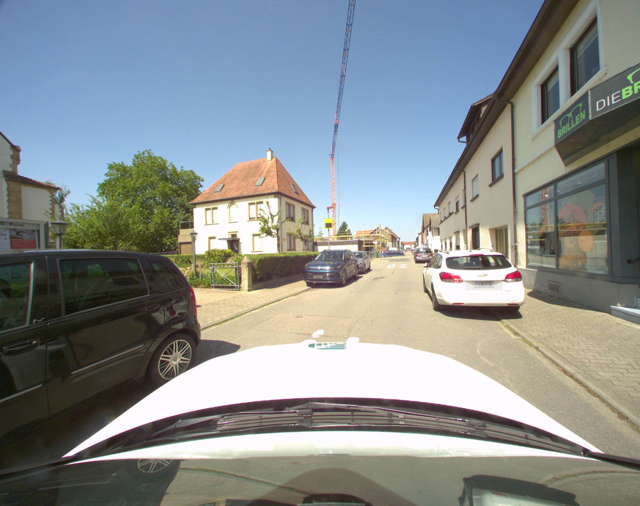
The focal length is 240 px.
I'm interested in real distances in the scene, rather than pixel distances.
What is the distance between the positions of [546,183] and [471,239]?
9526 millimetres

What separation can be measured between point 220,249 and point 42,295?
27807 millimetres

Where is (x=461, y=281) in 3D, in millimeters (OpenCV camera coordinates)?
(2950, 641, 5175)

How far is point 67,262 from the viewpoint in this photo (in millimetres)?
2162

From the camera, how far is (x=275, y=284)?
11.1 meters

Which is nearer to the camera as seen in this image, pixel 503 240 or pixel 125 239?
pixel 503 240

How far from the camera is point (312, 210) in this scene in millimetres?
34155

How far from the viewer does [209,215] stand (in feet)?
94.2

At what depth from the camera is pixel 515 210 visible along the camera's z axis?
9.01 metres

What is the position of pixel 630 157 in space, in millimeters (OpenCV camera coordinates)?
(5927, -1792, 4642)

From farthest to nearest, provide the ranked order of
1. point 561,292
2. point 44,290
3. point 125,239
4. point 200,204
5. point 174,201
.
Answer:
1. point 174,201
2. point 200,204
3. point 125,239
4. point 561,292
5. point 44,290

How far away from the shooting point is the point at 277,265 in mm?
11325

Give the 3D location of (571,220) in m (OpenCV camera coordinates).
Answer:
(7.32, -0.90, 7.08)

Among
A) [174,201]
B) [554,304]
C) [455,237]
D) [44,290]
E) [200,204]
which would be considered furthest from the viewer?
[174,201]

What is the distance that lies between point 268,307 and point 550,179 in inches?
348

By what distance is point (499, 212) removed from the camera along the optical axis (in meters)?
10.8

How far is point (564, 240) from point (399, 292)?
4748 millimetres

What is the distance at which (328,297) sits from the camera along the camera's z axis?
829cm

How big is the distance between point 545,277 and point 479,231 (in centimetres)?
712

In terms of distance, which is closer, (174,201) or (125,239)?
(125,239)

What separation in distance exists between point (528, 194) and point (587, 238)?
8.88 ft

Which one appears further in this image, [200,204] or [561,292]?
[200,204]

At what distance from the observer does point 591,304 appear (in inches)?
210
